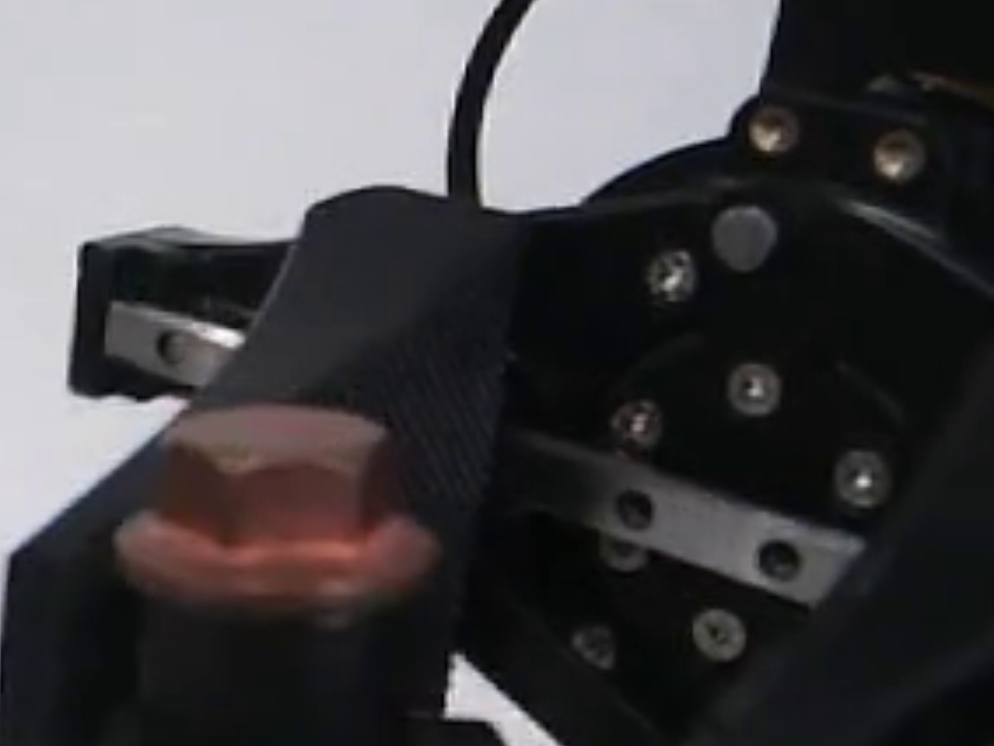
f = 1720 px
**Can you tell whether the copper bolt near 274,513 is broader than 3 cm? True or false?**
False.

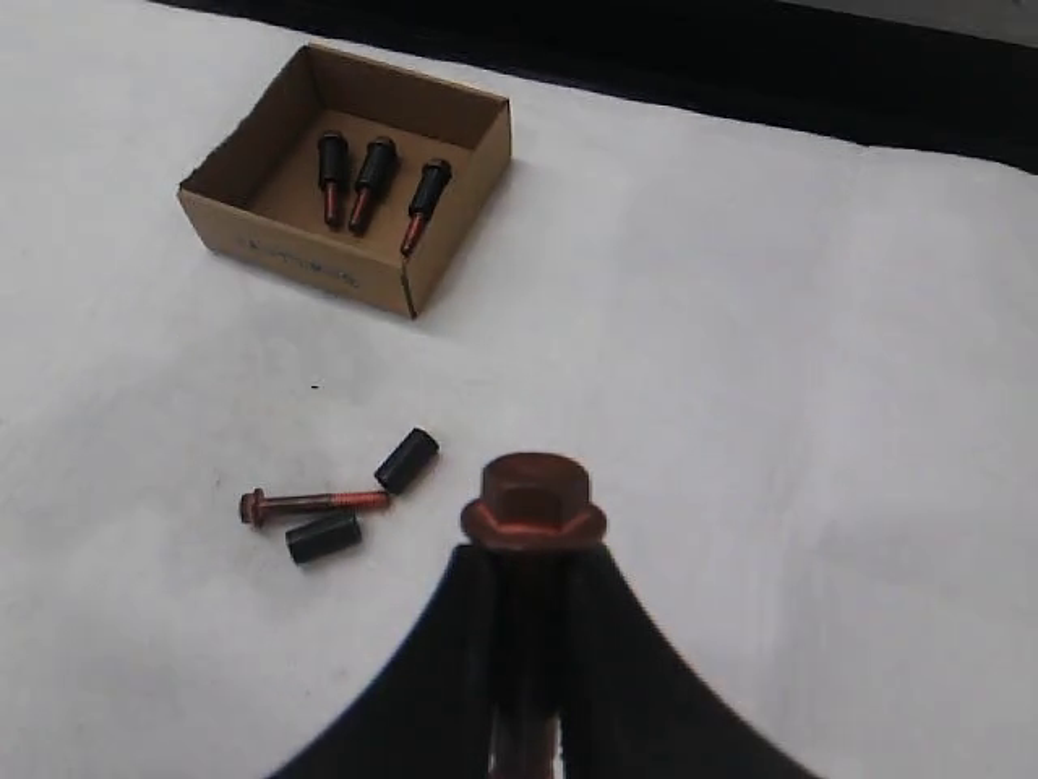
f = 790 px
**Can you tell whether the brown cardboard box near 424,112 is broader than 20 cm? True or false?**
False.

